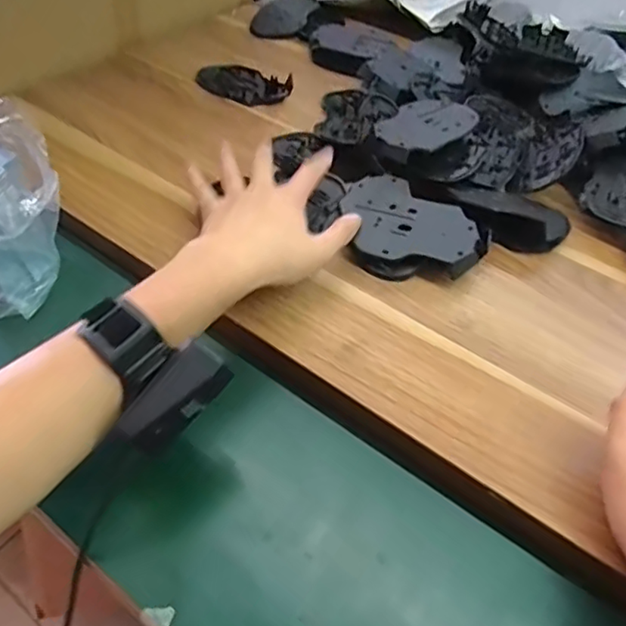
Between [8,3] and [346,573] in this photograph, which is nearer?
[346,573]

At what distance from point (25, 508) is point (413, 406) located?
0.248m

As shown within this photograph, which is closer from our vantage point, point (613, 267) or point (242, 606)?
point (242, 606)

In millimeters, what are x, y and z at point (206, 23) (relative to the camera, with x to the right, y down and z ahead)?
(-154, -420, 873)

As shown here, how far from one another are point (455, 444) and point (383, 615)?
11.4cm

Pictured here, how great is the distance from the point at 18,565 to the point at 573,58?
1138 millimetres

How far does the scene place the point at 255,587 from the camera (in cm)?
34.9

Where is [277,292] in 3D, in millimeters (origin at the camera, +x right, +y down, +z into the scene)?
(-28, -16, 463)

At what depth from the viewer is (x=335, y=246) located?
0.469 meters

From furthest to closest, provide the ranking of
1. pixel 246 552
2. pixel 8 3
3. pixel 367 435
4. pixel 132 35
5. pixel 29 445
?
pixel 132 35, pixel 8 3, pixel 367 435, pixel 246 552, pixel 29 445

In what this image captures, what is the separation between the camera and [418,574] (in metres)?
0.364

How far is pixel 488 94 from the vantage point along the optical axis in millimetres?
717

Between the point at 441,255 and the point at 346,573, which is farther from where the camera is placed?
the point at 441,255

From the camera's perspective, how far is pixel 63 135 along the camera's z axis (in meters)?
0.483

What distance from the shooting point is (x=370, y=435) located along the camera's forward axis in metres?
0.403

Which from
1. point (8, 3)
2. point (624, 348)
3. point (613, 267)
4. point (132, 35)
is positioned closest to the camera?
point (624, 348)

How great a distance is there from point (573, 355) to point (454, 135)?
246 mm

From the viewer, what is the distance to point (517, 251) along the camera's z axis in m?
0.532

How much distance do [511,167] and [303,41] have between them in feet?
1.231

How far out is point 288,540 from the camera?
371 mm

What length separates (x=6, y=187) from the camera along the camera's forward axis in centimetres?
44.5

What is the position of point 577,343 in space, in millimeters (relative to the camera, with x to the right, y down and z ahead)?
(207, 24, 468)

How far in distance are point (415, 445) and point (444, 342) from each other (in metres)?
0.094
